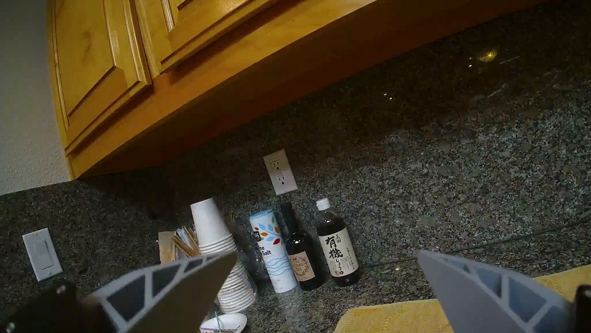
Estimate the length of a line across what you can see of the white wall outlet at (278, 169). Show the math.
Actual size ≈ 11.1 cm
Opposite edges: (273, 152), (287, 192)
Size in pixels = √((287 - 273)² + (192 - 152)²) = 42 px
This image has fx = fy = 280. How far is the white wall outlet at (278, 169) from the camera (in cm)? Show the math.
Depth = focal length × actual size / size in pixels = 280 × 11.1 / 42 = 74.0 cm
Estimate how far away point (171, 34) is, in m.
0.42
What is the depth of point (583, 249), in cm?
42.3
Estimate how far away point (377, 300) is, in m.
0.53
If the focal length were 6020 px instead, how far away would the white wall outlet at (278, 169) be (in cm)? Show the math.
Depth = focal length × actual size / size in pixels = 6020 × 11.1 / 42 = 1591.0 cm
